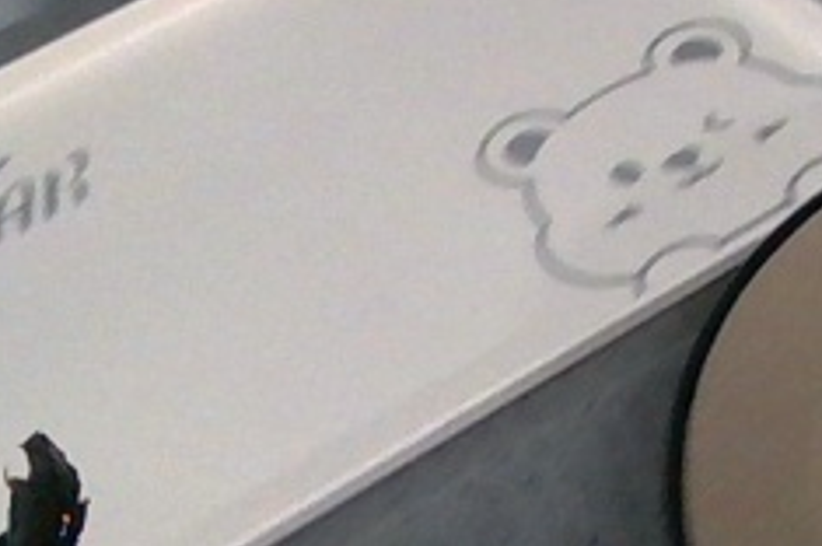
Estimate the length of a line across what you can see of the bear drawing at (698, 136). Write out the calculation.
Actual span ≈ 10.5 cm
Edge pixels: (535, 226), (809, 77)
Apparent span = √((809 − 535)² + (226 − 77)²) = 312 px
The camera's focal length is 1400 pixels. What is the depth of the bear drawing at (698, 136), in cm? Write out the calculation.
Depth = focal length × actual span / apparent span = 1400 × 10.5 / 312 = 47.1 cm
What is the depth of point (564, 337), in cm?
40.1
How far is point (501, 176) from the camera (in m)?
0.46
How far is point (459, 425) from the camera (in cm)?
37.9
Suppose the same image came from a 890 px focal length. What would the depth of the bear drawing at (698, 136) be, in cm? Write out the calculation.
Depth = focal length × actual span / apparent span = 890 × 10.5 / 312 = 30.0 cm
